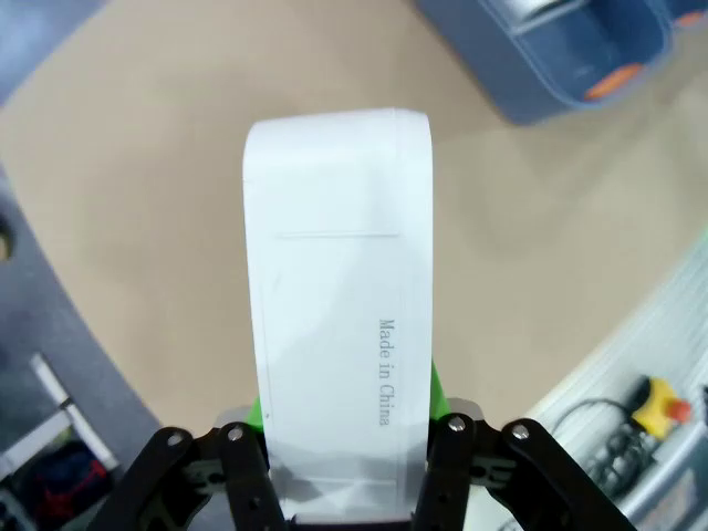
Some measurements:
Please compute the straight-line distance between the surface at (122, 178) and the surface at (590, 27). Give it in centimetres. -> Just about 50.0 cm.
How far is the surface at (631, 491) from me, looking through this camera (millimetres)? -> 529 mm or so.
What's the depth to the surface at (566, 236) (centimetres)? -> Around 35.1 cm.
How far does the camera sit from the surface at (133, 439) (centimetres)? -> I'd estimate 119.2 cm.
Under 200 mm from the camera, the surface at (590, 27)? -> no
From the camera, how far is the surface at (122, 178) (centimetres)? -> It's about 30.9 cm away.
